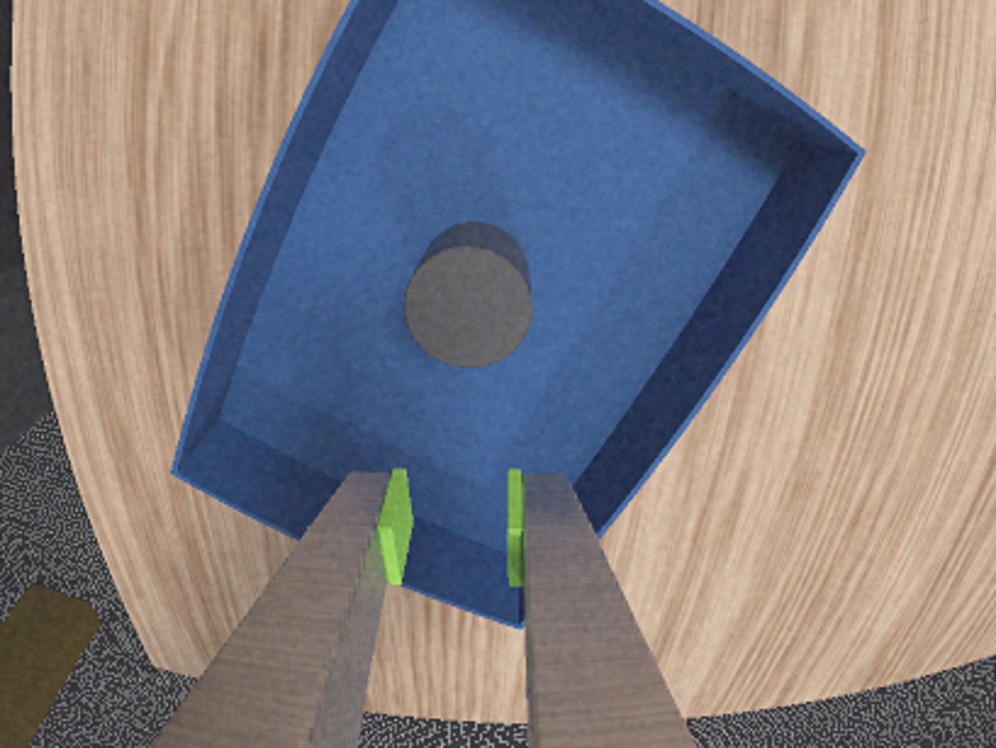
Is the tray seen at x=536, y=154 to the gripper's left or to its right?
right
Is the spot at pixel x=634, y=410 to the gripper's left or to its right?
right
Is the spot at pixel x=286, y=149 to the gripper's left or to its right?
left
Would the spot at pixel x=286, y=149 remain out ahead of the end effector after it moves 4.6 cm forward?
yep
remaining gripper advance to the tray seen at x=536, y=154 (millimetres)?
120
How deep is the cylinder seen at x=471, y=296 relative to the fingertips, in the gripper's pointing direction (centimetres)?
8.6
